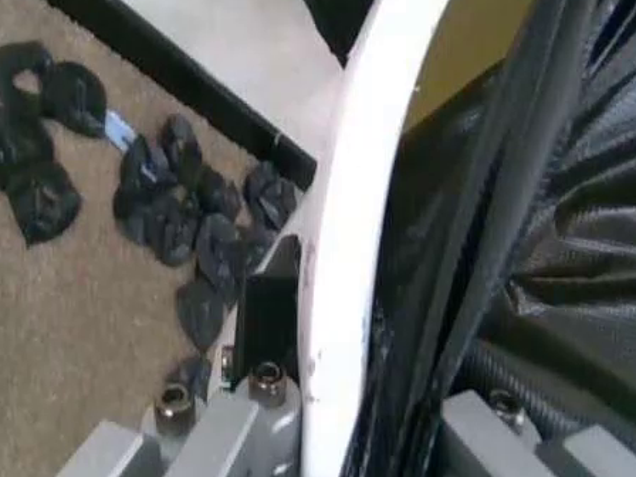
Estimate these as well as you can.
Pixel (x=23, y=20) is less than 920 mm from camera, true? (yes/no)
yes
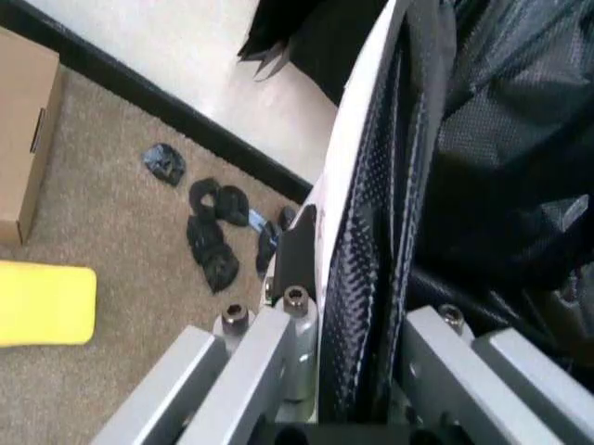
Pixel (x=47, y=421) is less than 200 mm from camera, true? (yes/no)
no
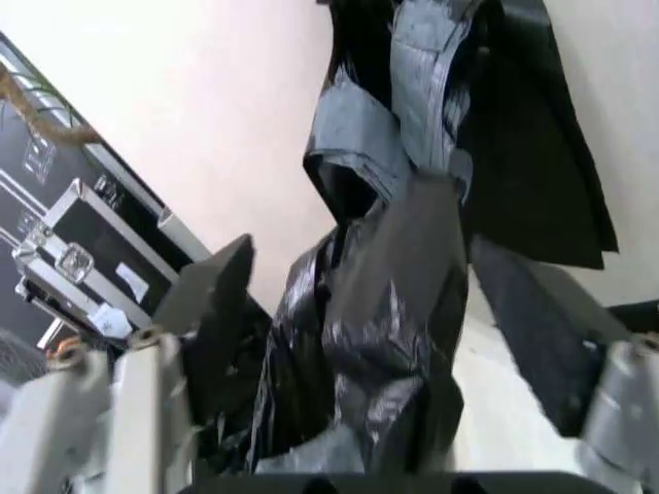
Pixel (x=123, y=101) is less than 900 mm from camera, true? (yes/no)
yes
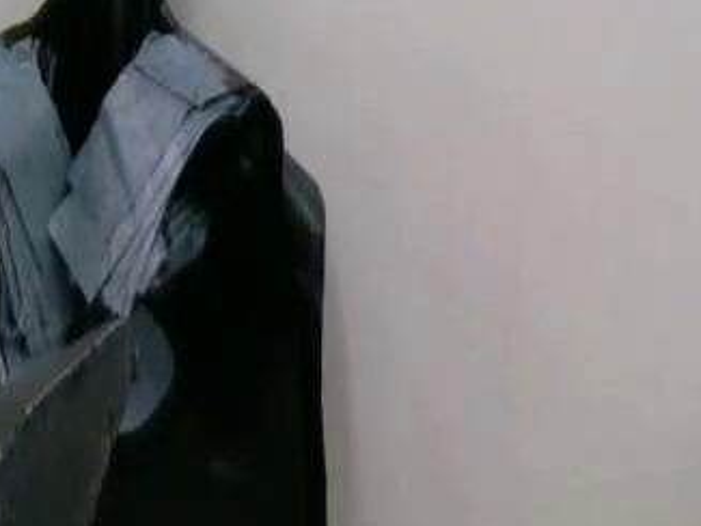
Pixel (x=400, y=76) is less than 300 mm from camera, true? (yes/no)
no
